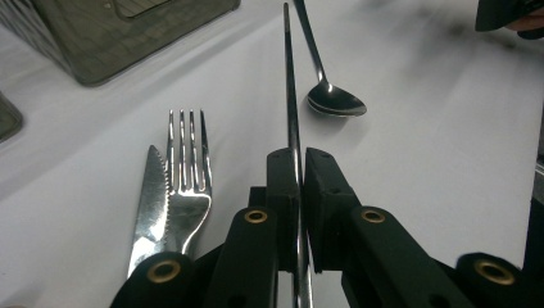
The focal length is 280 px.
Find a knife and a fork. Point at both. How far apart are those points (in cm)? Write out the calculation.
Knife: at (148, 245), depth ~ 12.6 cm
Fork: at (189, 189), depth ~ 14.5 cm
Gap across the image ~ 2.7 cm
Depth gap = 14.5 - 12.6 = 1.9 cm
Straight-line distance = sqrt(gap across the image**2 + depth gap**2) = sqrt(2.7**2 + 1.9**2) = 3.3 cm
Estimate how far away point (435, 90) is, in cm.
22.6
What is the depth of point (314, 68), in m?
0.217
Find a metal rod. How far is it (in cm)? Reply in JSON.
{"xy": [300, 272], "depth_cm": 7.8}
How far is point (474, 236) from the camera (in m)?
0.160
